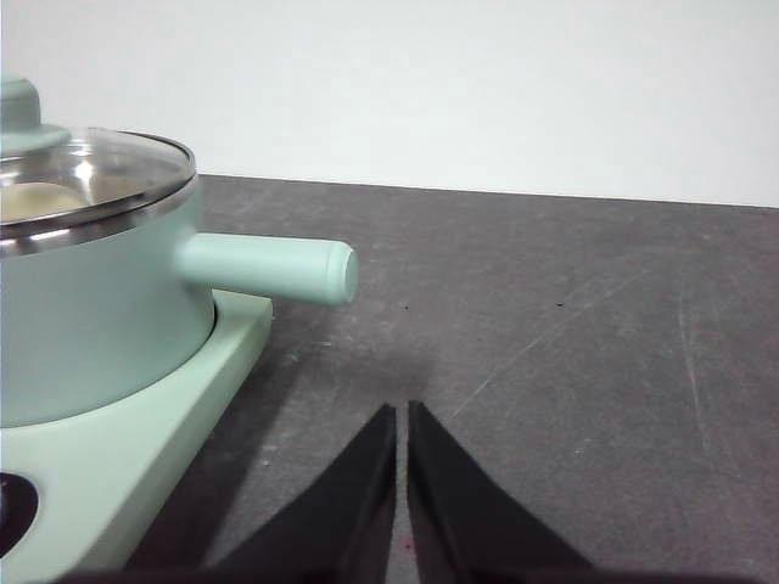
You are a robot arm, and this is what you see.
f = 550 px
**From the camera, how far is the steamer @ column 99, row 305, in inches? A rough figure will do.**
9 in

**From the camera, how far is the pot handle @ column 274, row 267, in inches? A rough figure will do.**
10 in

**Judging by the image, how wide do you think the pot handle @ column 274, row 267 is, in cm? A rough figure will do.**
3 cm

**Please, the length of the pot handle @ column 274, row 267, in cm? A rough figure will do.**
9 cm

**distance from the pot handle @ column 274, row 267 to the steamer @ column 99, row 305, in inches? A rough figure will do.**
3 in

